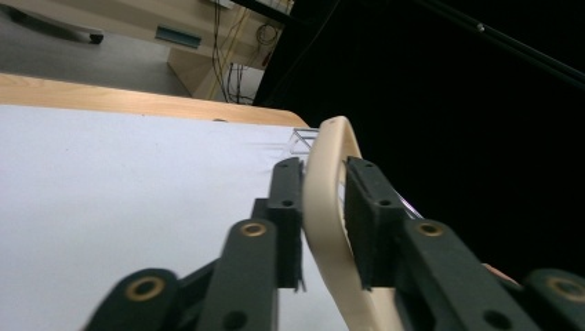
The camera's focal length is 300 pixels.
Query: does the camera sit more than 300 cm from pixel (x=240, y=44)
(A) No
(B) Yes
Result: A
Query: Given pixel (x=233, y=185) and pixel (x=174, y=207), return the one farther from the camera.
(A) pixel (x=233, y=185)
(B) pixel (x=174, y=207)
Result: A
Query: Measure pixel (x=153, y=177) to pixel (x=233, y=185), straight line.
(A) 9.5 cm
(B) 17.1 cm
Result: A
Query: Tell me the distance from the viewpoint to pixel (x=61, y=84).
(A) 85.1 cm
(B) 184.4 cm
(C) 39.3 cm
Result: C
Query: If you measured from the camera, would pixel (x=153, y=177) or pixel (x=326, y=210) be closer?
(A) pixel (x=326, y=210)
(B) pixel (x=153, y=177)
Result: A
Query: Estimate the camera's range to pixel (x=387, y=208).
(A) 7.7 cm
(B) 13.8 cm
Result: A
